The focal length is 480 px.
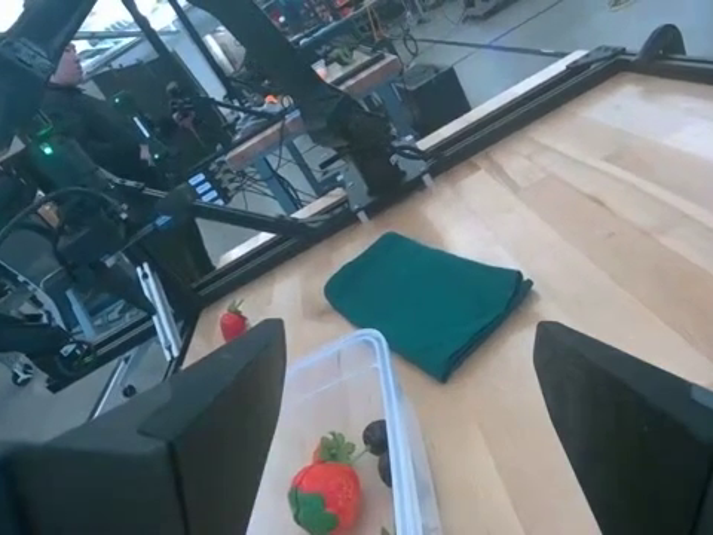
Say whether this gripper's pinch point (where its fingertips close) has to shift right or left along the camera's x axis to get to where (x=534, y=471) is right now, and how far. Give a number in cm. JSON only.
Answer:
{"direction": "right", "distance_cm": 8.8}

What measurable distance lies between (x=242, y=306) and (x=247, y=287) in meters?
0.053

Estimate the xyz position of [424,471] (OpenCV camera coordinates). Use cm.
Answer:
(4.3, 13.0, 30.4)

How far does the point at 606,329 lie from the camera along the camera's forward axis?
1.057 feet

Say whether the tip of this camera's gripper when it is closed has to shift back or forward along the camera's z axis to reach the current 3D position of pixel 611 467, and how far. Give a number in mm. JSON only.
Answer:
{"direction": "back", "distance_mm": 30}

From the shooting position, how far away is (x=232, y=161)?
183.5 cm

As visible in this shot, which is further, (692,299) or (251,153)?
(251,153)

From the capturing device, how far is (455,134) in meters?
0.732

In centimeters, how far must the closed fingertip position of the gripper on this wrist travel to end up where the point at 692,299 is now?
28.2

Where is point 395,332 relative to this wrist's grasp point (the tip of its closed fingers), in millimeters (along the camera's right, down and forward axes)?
(21, 40, 323)

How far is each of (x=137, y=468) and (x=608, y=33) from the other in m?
3.712

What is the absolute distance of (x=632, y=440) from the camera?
0.241 feet

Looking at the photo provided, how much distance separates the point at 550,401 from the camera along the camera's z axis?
0.323ft

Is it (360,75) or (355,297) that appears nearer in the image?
(355,297)

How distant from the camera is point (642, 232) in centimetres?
37.5

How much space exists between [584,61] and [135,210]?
64.6 centimetres

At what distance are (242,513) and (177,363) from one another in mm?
597

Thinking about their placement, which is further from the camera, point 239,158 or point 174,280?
point 239,158

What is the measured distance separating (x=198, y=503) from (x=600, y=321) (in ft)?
1.080

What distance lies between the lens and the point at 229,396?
70 millimetres

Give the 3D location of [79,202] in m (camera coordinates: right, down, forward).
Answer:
(-0.279, -0.065, 0.489)

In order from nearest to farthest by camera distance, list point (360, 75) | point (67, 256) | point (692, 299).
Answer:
point (692, 299), point (67, 256), point (360, 75)

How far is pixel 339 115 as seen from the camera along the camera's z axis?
630 mm

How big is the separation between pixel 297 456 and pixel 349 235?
14.35 inches

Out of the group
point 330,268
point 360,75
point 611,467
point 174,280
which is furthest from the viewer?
point 360,75

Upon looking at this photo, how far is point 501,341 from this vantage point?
0.367 metres

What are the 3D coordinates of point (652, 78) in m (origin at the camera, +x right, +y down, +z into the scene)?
(0.371, -0.237, 0.580)
